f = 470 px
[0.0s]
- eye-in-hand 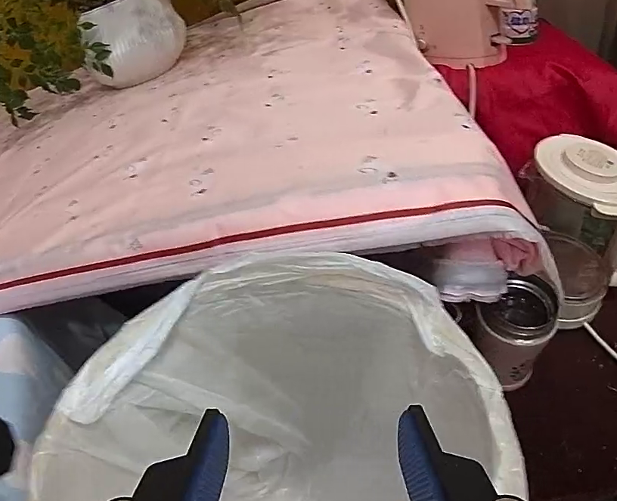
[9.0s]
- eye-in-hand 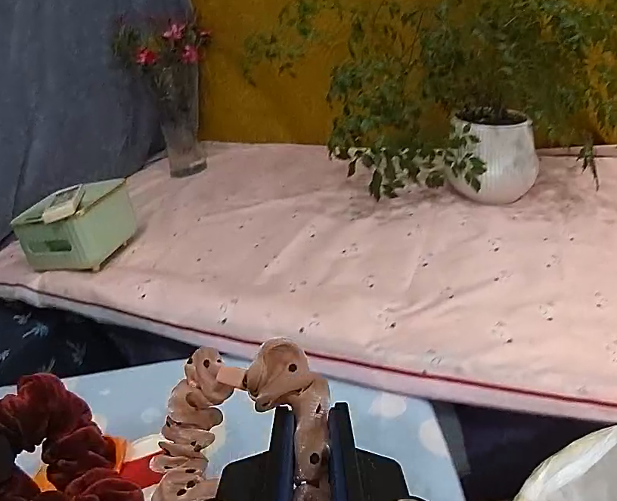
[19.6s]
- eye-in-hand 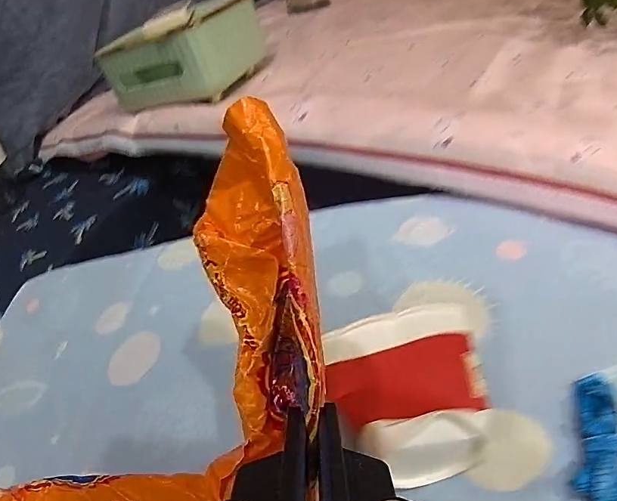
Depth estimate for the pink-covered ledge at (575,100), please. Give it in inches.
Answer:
14.4 in.
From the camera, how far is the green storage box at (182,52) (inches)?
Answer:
19.6 in.
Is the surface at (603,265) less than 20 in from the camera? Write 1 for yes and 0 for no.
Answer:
1
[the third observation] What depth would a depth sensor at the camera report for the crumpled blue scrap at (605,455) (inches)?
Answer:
6.5 in.
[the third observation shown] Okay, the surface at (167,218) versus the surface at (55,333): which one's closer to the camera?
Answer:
The surface at (55,333).
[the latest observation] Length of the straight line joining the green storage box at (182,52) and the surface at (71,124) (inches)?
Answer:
14.6 in.
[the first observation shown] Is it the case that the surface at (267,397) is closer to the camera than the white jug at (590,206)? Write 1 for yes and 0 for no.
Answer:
1
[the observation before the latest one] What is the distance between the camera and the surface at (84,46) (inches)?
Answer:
39.3 in.
